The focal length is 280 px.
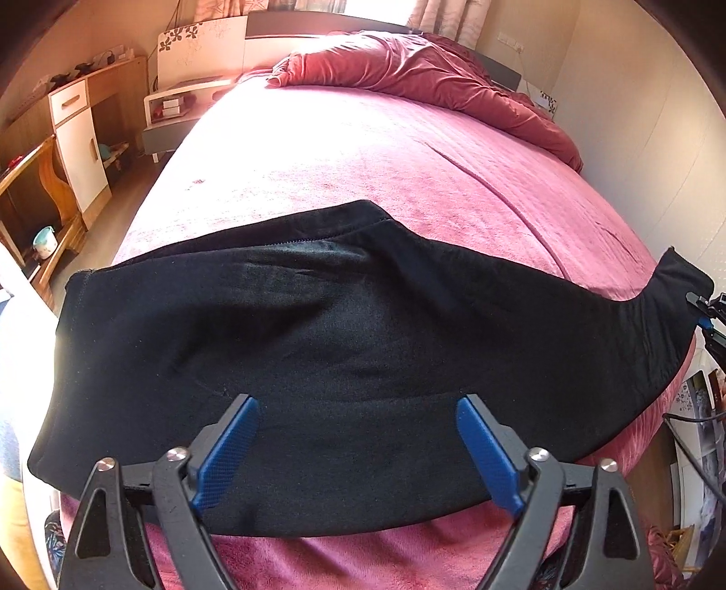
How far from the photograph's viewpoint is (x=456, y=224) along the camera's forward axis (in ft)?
0.998

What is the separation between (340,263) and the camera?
8.80 inches

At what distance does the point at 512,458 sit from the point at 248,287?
0.197 metres

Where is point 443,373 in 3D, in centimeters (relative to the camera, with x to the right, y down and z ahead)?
(6.4, 4.2, 19.5)

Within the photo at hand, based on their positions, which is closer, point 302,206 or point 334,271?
point 334,271

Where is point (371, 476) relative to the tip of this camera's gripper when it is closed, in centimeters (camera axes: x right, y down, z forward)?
(1.0, 6.1, 1.7)

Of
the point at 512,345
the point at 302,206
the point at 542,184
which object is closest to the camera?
the point at 512,345

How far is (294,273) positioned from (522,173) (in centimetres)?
62.8

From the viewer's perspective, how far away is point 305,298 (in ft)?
0.678

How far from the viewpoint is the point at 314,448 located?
153mm

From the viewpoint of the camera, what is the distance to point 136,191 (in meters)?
0.984

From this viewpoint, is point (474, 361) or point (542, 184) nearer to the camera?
point (474, 361)

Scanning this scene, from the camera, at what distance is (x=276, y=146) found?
36.4 cm

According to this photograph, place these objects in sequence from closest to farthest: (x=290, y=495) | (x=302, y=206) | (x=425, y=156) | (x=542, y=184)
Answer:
(x=290, y=495) → (x=302, y=206) → (x=425, y=156) → (x=542, y=184)

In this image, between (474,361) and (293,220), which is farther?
(293,220)

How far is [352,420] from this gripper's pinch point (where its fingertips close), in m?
0.046

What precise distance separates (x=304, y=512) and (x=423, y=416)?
0.325 feet

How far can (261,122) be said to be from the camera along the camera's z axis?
0.432 m

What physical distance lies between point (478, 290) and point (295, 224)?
0.179 m

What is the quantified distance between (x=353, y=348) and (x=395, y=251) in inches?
3.72

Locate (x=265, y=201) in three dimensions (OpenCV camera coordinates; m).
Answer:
(-0.101, -0.129, 0.280)

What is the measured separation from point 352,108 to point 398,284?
59.1 centimetres

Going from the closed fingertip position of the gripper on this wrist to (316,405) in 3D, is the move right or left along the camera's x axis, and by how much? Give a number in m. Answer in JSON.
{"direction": "left", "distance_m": 0.025}

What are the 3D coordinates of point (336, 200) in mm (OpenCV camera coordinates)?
(-22, -130, 291)

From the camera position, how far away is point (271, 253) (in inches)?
8.55

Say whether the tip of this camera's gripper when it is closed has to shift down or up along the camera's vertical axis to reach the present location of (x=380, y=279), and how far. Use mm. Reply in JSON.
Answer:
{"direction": "up", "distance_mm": 65}

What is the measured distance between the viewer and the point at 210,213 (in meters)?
0.263
